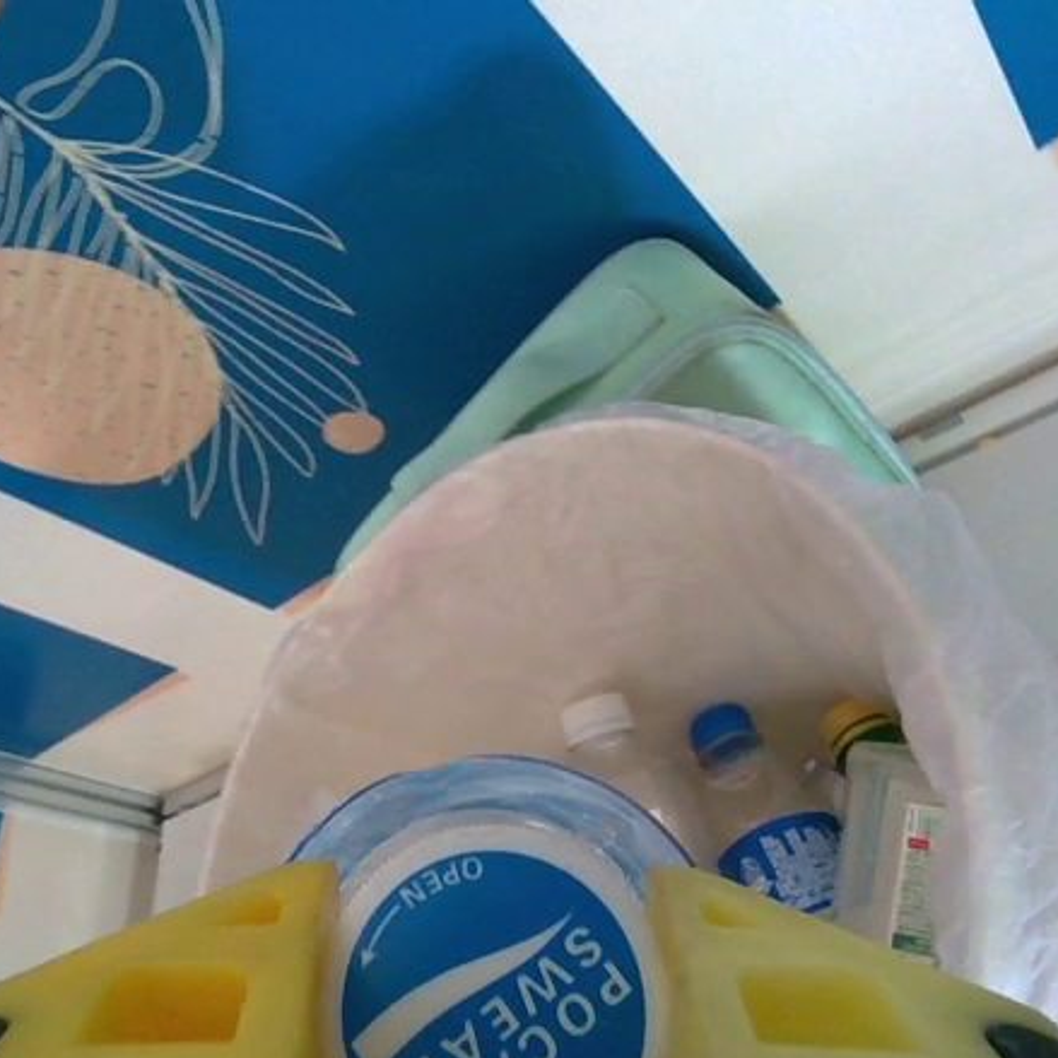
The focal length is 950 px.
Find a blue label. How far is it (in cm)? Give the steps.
Pixel: (495, 1001)
Edge pixels: (343, 1003), (644, 1003)
Apparent size = 644 - 343 = 301 px
Physical size ≈ 2.3 cm
Distance = focal length * physical size / apparent size = 950 * 2.3 / 301 = 7.3 cm
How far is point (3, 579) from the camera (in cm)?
65.0
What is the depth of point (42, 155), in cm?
39.2
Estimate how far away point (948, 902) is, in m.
0.174
